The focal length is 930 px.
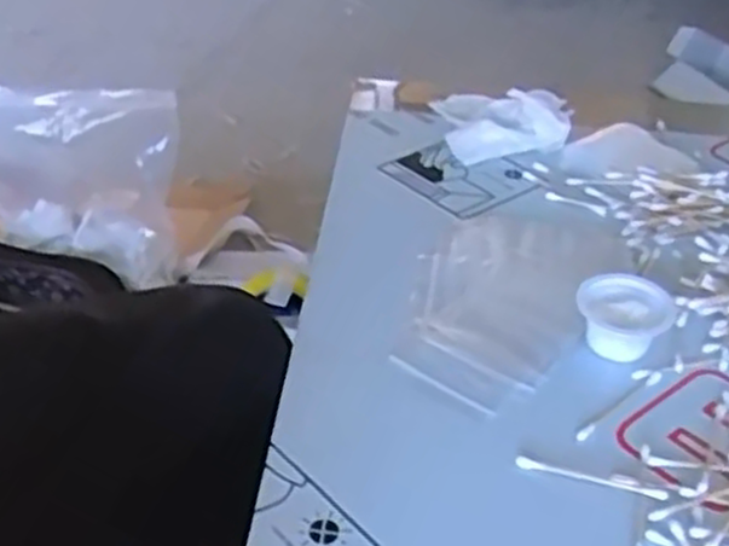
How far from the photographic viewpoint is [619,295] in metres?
0.53

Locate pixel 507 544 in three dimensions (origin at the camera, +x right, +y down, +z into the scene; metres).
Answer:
(0.065, 0.123, 0.423)

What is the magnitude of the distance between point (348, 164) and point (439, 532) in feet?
1.13

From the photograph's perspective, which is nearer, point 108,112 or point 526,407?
point 526,407

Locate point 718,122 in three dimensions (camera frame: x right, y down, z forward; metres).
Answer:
(0.293, -0.124, 0.766)

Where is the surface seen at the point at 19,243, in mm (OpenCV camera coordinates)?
(-404, -35, 1105)

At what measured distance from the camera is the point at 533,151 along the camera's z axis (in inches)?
27.89

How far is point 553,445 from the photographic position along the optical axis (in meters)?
0.47

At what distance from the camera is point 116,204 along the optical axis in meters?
1.10

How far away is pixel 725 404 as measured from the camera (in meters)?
0.50

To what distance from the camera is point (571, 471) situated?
0.46 metres

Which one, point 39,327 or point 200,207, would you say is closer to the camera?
point 39,327

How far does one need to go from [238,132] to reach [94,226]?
0.63 metres

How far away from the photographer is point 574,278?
582 millimetres

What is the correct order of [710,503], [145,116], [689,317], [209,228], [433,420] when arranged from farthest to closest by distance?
[209,228] → [145,116] → [689,317] → [433,420] → [710,503]

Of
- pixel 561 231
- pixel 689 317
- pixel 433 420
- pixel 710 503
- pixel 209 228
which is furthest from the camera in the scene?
pixel 209 228

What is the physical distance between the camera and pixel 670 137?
2.457ft

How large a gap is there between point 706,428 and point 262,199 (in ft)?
3.57

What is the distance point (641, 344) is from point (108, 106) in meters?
0.69

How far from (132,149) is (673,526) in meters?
0.78

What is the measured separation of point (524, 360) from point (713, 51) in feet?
5.04

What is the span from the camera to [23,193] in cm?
112.7

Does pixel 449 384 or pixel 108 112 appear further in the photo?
pixel 108 112
